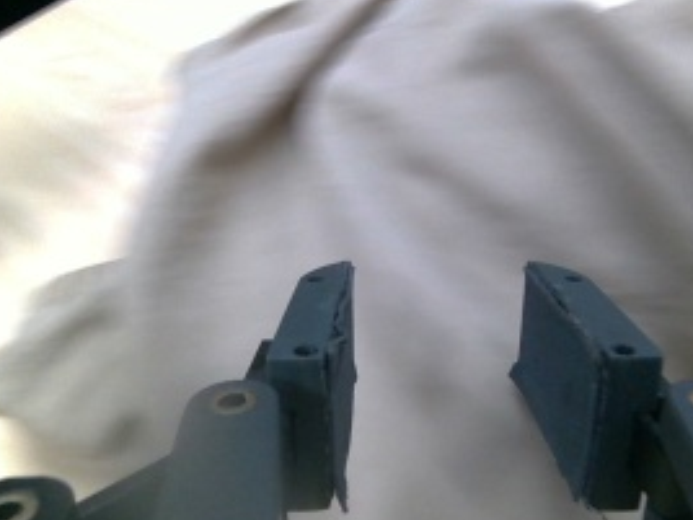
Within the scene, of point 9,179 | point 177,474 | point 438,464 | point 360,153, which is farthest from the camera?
point 9,179

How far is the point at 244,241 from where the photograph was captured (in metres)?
0.242

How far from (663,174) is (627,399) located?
0.134 m

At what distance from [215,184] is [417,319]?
123mm

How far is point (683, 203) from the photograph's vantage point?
0.563 feet

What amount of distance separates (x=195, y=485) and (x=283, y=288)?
164 millimetres

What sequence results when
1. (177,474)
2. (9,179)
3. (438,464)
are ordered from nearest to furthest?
(177,474) < (438,464) < (9,179)

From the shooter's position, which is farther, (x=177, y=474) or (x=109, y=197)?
(x=109, y=197)

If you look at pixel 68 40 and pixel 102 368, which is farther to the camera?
pixel 68 40

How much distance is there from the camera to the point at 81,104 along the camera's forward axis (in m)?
0.367

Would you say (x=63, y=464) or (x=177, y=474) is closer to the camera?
(x=177, y=474)

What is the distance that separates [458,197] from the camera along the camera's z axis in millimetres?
212

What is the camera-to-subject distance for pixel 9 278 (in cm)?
27.1

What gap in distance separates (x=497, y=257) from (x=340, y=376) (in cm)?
12.8

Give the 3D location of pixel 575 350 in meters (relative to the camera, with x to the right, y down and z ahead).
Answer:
(0.034, 0.013, 0.079)

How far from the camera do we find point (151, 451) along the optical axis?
0.194 metres

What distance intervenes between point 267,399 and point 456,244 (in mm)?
145

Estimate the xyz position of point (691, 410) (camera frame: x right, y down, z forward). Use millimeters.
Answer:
(41, 18, 64)

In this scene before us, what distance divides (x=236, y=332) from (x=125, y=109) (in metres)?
0.201

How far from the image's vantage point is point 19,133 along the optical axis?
36.2 cm

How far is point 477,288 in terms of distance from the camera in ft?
0.627

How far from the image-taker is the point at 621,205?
18.3 centimetres

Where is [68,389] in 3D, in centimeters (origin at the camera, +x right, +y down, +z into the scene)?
(-10.2, 4.8, 21.3)
